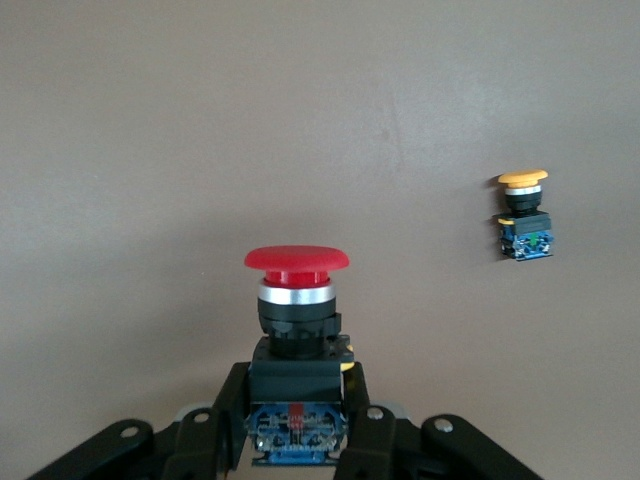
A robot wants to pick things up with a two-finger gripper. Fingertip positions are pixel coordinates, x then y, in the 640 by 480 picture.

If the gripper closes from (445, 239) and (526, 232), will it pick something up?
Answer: No

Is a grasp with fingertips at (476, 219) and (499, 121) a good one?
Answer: No

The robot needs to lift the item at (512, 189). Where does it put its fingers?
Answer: [[478, 202], [561, 230]]

